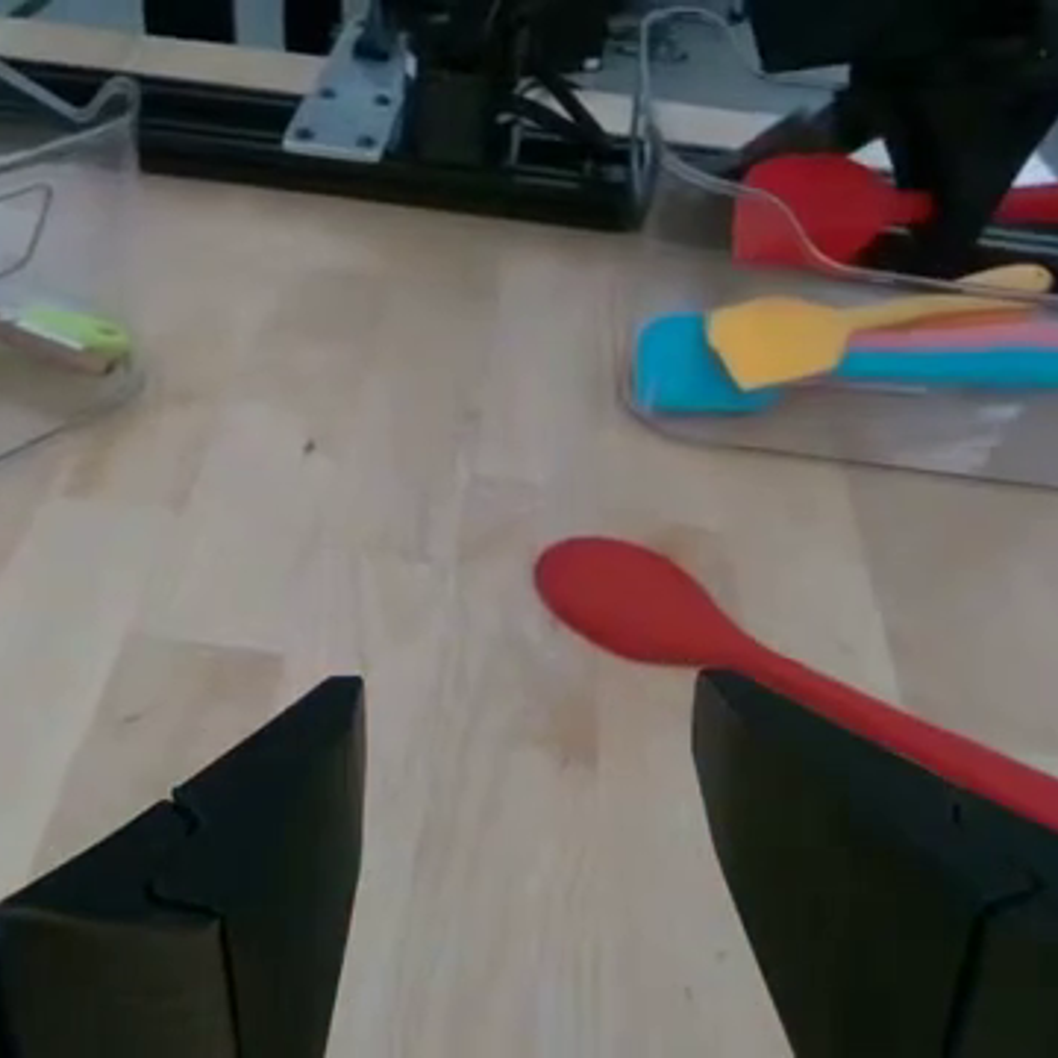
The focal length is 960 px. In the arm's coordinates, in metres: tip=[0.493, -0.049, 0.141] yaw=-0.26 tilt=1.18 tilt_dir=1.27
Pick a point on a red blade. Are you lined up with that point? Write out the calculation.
Red blade: at (824, 204)
Spot straight below the gripper: below the picture
Offset right in the picture ≈ 0.142 m
Offset up in the picture ≈ 0.282 m
Picture right, in the arm's axes = (cos(yaw), sin(yaw)) = (cos(-0.26), sin(-0.26)) = (0.966, -0.257)
Picture up, in the arm's axes = (-sin(yaw), cos(yaw)) = (0.257, 0.966)
Move = offset right × picture right + offset up × picture up = 0.142 × (0.966, -0.257) + 0.282 × (0.257, 0.966) = (0.210, 0.236) m
Goal = tip + move = (0.493, -0.049) + (0.210, 0.236) = (0.703, 0.187) m
Length of the move = √(0.210² + 0.236²) = 0.316 m
Lined up (within 0.02 m)? 0.316 ≥ 0.02, so no
